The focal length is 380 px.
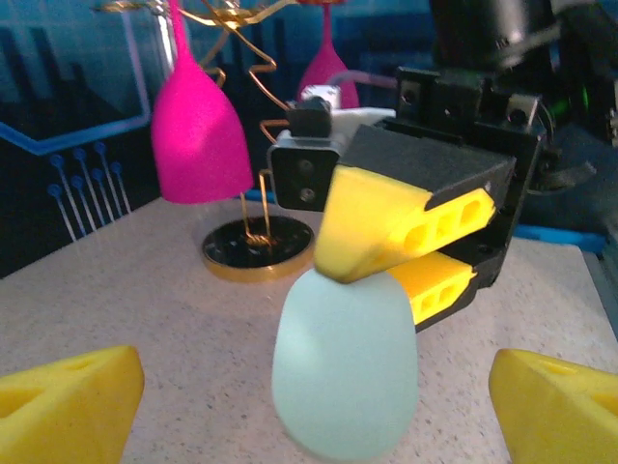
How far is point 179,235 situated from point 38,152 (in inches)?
8.73

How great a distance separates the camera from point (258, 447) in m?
0.276

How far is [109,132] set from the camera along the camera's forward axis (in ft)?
2.025

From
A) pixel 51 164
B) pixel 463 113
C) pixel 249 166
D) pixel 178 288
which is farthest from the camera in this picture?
pixel 51 164

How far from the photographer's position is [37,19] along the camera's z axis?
49.6 centimetres

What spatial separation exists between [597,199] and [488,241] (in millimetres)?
495

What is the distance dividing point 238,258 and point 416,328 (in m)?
0.352

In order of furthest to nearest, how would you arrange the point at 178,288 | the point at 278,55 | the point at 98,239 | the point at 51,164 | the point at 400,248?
the point at 278,55, the point at 98,239, the point at 51,164, the point at 178,288, the point at 400,248

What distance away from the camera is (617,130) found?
0.182 metres

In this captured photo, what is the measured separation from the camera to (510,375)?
84 mm

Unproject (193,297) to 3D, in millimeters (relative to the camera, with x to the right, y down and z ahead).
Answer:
(-136, 77, 442)

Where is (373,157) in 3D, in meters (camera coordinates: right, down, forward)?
(0.022, -0.026, 0.131)

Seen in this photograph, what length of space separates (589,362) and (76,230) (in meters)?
0.677

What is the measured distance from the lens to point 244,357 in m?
0.356

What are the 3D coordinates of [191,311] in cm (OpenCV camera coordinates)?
(-13.1, 8.9, 41.9)

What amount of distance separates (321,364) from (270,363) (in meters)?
0.264

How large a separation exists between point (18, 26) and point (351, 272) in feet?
1.957

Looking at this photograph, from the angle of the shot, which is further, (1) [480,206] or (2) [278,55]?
(2) [278,55]

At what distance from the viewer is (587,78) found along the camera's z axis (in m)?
0.195

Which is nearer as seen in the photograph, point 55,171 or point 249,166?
point 249,166

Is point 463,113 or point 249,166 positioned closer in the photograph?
point 463,113

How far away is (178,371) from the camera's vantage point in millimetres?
343

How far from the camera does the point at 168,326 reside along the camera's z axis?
1.308 feet
